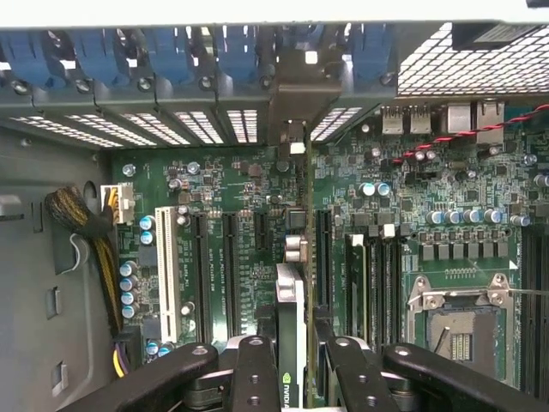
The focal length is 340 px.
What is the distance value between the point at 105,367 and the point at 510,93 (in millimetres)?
290

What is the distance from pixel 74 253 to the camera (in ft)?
0.58

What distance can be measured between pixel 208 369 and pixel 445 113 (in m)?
0.19

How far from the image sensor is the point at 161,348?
219 millimetres

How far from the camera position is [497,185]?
230mm

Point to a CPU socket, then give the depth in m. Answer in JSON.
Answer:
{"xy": [460, 323], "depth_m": 0.231}

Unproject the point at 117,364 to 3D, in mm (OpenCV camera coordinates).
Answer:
(-91, 90, 195)

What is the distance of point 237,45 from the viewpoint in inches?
3.83

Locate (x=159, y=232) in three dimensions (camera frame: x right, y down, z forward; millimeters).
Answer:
(-71, 14, 210)

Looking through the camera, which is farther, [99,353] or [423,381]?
[99,353]

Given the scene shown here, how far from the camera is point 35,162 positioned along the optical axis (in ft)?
0.50

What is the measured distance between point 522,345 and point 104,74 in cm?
29.6

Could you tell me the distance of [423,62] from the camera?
13.6 cm

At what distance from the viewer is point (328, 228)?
221 mm

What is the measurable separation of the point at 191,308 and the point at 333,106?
0.16 m

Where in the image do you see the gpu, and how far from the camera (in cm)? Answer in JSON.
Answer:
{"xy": [290, 301], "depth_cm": 13.1}

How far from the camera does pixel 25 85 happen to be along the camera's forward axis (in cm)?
10.8

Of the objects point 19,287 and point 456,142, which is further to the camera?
point 456,142

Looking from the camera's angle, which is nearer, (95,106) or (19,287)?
(95,106)
